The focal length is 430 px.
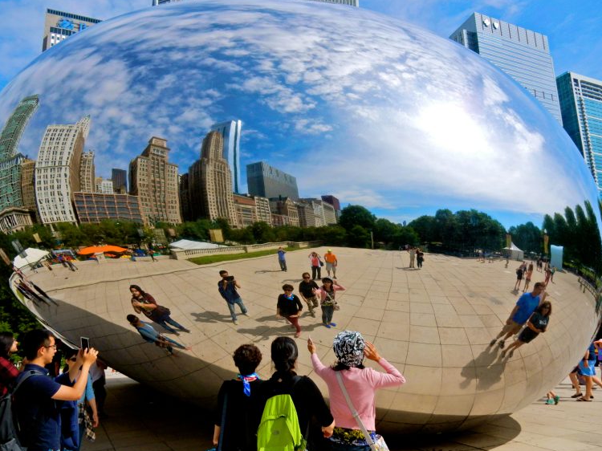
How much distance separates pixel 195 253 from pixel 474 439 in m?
3.89

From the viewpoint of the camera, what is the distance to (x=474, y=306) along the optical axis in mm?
3840

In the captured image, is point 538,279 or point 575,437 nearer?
point 538,279

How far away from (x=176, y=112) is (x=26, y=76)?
8.61ft

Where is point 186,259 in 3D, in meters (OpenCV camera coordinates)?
(-1.01, 0.30, 3.78)

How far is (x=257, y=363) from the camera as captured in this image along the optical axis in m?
3.16

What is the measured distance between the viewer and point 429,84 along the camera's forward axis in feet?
13.3

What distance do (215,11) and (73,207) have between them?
8.02 ft

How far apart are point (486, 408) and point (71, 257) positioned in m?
4.43

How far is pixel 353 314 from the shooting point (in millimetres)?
3632

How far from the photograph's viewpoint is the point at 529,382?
4.48 meters

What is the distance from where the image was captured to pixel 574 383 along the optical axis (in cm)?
952

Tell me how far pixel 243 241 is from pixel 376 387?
1594 millimetres

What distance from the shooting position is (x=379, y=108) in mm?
3816

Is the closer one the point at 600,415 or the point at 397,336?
the point at 397,336

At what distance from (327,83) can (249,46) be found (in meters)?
0.83

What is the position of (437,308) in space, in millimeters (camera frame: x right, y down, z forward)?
(1181, 718, 3741)

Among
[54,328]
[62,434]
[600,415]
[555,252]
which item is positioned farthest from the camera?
[600,415]

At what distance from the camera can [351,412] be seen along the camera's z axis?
9.83 ft

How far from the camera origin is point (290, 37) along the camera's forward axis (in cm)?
406

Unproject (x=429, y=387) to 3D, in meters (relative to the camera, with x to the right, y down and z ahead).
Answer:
(1.16, 1.46, 3.92)

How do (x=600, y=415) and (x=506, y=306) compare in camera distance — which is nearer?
(x=506, y=306)

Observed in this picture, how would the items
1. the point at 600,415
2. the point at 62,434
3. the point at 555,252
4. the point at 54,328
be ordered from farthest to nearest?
the point at 600,415 → the point at 54,328 → the point at 555,252 → the point at 62,434
